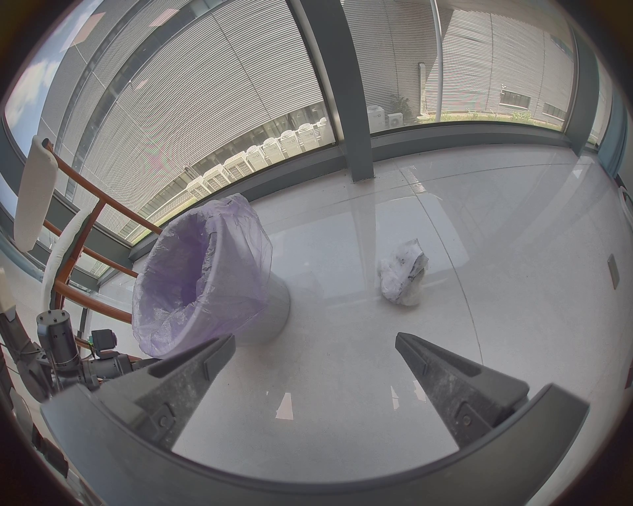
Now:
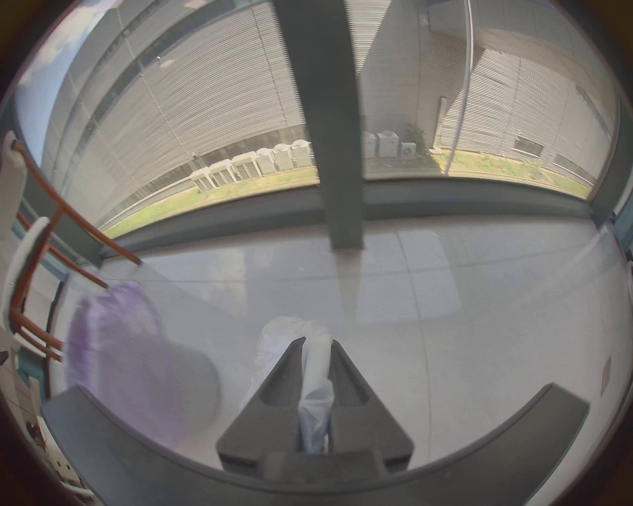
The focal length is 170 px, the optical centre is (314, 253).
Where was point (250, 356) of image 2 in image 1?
[309, 260]
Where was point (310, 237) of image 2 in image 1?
[332, 178]
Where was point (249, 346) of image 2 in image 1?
[306, 253]
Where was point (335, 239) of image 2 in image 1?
[353, 169]
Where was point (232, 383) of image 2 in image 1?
[298, 285]
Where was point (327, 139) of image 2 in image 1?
[343, 101]
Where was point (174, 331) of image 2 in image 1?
hidden
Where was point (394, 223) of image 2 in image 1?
[389, 159]
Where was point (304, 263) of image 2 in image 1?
[333, 193]
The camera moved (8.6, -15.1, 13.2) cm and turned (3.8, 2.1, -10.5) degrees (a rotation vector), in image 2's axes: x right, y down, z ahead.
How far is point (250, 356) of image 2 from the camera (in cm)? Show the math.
In image 1: (309, 260)
Lens distortion: too large to triangulate
Estimated depth ≈ 27.4 cm
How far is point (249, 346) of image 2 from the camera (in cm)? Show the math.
In image 1: (306, 253)
Lens distortion: too large to triangulate
Estimated depth ≈ 28.4 cm
